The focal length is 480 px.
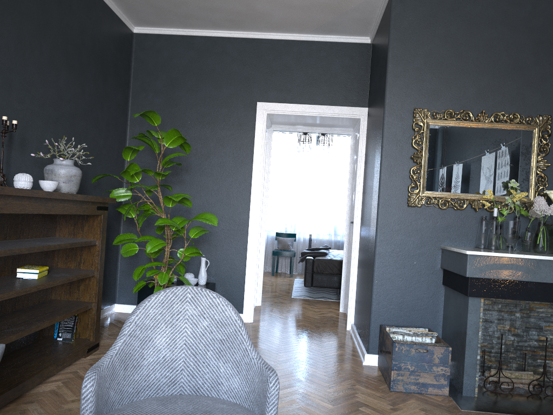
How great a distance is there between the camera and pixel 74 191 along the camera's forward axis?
328cm

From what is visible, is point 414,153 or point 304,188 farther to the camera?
point 304,188

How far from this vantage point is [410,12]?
3.77 meters

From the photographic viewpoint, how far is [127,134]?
506 centimetres

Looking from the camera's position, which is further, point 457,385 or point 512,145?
point 512,145

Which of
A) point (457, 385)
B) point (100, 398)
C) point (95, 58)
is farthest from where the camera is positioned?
point (95, 58)

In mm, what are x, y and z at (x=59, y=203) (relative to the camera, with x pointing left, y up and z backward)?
(1335, 69, -2947)

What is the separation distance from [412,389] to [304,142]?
525cm

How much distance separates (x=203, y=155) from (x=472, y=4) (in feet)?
9.23

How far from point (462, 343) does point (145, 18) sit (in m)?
4.13

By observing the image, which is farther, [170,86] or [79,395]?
[170,86]

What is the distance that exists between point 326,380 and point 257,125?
8.79 ft

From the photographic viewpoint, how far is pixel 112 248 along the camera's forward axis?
488 cm

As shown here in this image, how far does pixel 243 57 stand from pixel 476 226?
9.40ft

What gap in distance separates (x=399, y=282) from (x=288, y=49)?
268cm

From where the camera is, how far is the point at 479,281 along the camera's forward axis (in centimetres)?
315

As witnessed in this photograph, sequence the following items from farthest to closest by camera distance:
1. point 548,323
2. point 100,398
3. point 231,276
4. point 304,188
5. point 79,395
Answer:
point 304,188
point 231,276
point 548,323
point 79,395
point 100,398

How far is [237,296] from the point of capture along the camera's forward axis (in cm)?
498

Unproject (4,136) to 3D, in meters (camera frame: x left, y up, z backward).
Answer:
(1.60, 0.46, -2.82)

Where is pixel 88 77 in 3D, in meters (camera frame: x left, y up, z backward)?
(1.62, 1.19, -4.12)

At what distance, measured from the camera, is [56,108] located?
11.9ft

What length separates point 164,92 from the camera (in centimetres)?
504

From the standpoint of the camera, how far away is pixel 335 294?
7.13m
